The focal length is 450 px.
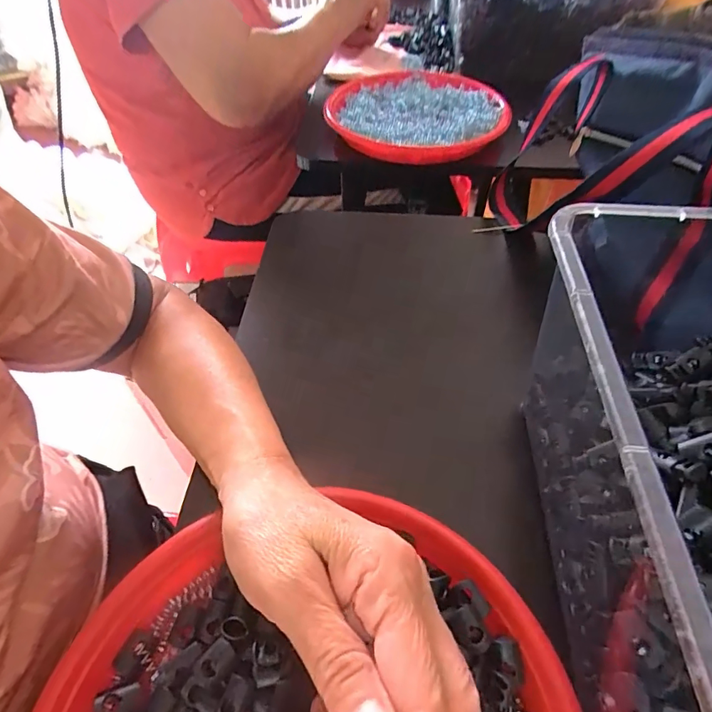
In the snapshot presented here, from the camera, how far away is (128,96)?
0.73 m

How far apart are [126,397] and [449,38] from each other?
838 millimetres

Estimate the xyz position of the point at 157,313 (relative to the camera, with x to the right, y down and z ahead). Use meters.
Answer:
(-0.147, -0.031, 0.335)

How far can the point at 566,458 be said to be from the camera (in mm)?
248

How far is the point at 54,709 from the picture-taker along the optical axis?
0.21 m

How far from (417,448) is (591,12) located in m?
0.74

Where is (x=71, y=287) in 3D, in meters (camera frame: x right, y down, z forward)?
(-0.176, -0.042, 0.281)

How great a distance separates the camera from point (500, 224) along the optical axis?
479mm

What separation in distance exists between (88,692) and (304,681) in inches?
4.18

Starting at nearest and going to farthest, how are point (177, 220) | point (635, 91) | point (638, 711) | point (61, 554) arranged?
point (638, 711) < point (61, 554) < point (635, 91) < point (177, 220)

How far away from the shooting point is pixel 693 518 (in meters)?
0.19

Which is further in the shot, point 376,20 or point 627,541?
point 376,20

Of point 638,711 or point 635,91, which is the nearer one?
point 638,711

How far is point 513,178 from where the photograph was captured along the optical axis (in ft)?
1.92

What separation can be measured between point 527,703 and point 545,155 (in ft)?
1.92

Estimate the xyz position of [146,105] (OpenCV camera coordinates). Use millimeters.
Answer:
(-340, -407, 736)

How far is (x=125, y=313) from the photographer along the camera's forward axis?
0.31m

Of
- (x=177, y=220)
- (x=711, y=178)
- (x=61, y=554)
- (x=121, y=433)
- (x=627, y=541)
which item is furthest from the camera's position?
(x=177, y=220)

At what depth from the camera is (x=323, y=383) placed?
42.6 cm

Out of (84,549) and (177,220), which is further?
(177,220)

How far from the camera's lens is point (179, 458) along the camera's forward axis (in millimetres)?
936

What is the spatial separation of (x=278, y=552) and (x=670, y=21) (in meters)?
0.49

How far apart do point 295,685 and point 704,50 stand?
0.48 m
